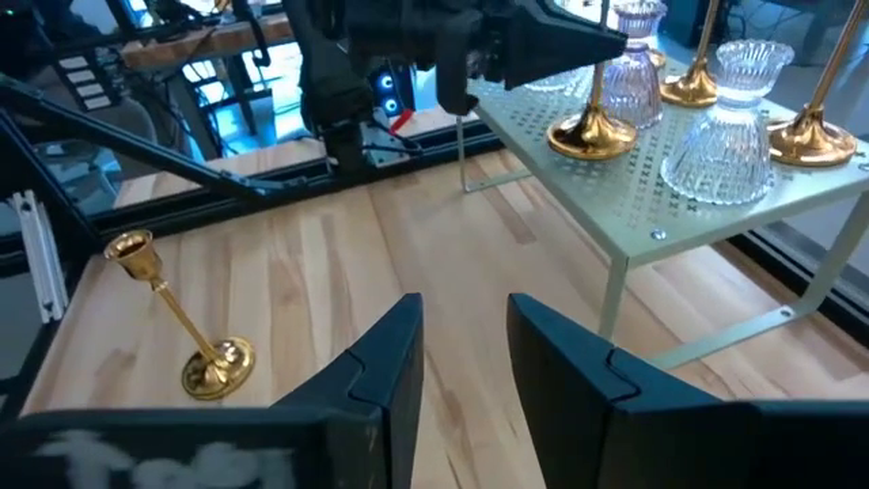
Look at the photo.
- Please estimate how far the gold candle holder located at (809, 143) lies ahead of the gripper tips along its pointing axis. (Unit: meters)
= 0.228
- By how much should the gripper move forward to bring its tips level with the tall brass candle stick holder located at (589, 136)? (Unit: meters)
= 0.265
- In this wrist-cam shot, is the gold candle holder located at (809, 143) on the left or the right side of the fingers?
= right
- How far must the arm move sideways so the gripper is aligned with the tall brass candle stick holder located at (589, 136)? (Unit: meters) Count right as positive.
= +0.115
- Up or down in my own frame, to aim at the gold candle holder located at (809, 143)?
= up
